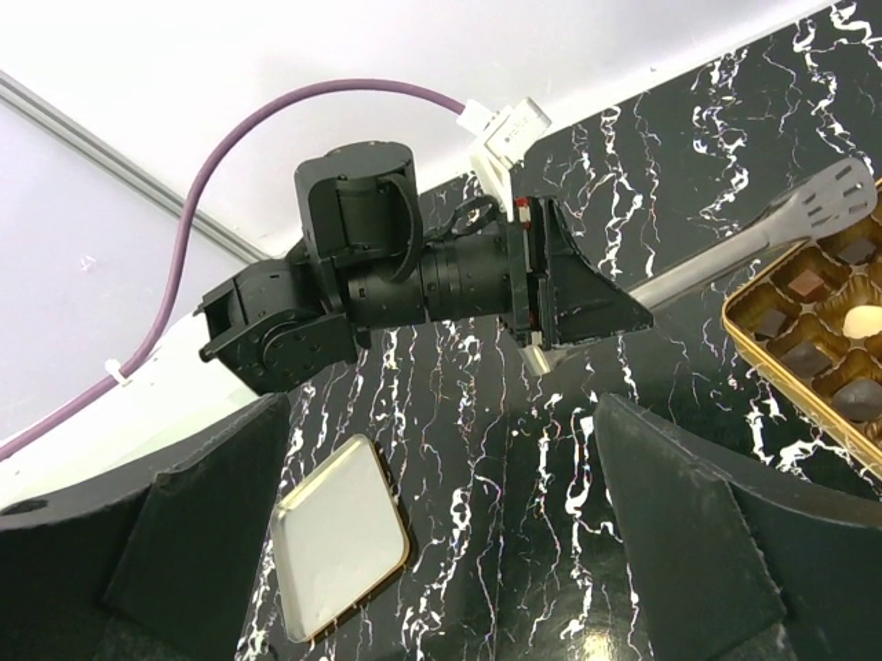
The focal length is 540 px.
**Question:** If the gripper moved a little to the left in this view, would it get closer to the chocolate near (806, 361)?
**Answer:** No.

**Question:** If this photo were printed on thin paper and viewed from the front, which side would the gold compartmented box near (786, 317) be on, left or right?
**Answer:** Right.

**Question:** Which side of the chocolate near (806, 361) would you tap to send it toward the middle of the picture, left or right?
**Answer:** Right.

